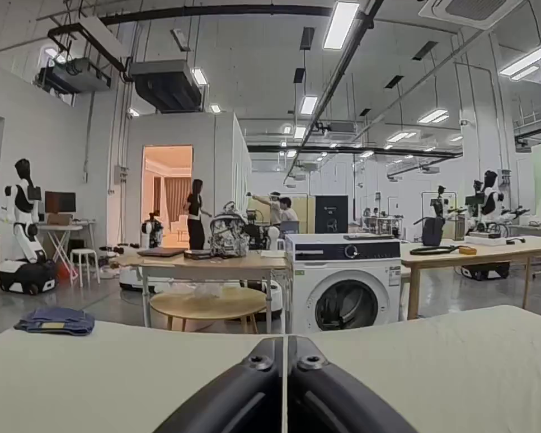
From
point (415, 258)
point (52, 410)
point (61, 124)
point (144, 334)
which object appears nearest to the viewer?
point (52, 410)

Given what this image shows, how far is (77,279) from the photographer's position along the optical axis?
395.3cm

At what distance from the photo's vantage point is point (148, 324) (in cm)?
186.7

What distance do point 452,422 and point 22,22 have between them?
8937 mm

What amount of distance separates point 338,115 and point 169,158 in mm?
5102

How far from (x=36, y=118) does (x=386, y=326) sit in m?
5.86

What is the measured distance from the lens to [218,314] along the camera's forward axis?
68.65 inches

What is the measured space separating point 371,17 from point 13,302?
559.3 centimetres

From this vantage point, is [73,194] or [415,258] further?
[73,194]

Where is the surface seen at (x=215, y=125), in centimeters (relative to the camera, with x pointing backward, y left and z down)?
(-649.4, 118.1, -191.5)

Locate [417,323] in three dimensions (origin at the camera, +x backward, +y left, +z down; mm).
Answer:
(-1120, -568, 425)

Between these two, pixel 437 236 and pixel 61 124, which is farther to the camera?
pixel 61 124

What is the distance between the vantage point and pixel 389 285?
162.0 cm

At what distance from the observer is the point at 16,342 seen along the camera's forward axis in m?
0.75

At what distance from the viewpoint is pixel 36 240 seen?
3.18 m

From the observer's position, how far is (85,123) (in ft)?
18.41

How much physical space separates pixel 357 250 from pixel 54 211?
5013mm

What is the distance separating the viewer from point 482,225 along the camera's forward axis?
3970mm

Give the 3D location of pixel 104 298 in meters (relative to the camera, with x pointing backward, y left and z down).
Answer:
(-3.304, 1.908, 0.962)

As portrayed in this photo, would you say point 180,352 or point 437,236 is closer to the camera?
point 180,352

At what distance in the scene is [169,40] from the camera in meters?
6.91

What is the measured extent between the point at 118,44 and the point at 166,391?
4807 mm

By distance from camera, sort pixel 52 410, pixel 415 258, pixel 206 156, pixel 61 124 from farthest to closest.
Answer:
1. pixel 206 156
2. pixel 61 124
3. pixel 415 258
4. pixel 52 410
